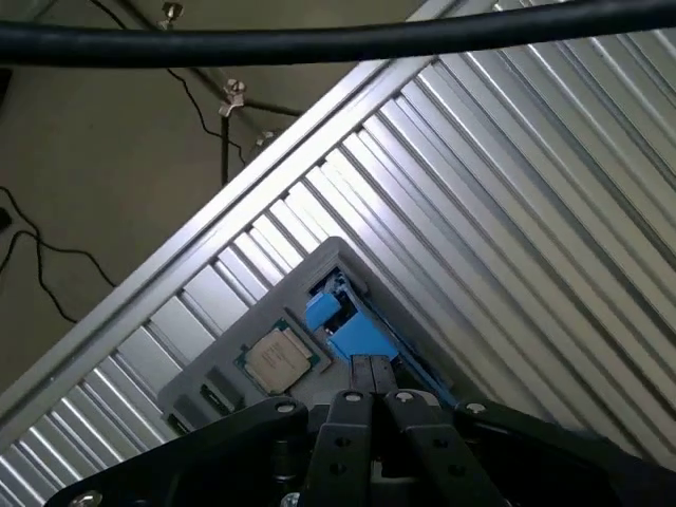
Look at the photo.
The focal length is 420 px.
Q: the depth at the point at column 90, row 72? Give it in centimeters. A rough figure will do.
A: About 126 centimeters.
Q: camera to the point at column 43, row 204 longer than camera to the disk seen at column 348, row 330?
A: Yes.
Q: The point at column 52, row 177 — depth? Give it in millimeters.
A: About 1271 millimeters.
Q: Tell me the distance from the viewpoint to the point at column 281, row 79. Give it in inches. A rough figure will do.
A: About 48 inches.
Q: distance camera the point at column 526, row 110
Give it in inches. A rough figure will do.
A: About 13 inches.
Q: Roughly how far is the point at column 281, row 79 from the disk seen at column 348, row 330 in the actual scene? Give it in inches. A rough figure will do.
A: About 47 inches.
